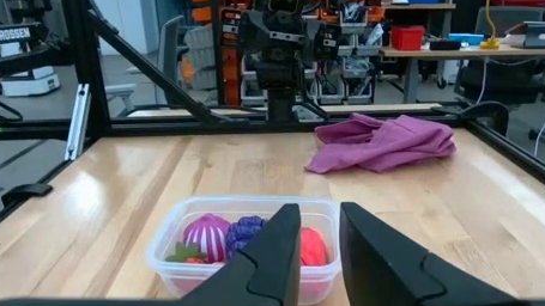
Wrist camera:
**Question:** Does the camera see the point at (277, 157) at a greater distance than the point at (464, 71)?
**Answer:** nope

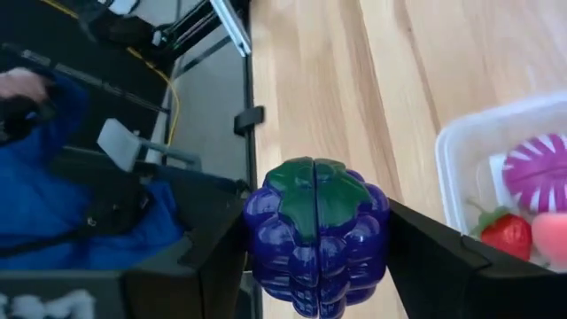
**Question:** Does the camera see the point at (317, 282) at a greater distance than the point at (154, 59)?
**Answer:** nope

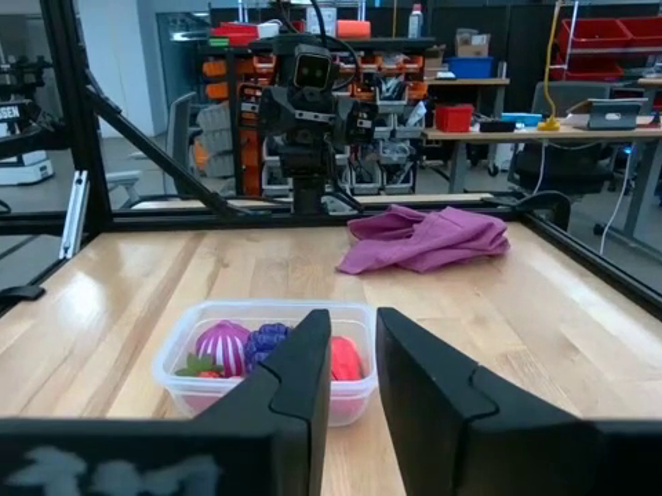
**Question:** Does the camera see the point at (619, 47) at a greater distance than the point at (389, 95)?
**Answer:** yep

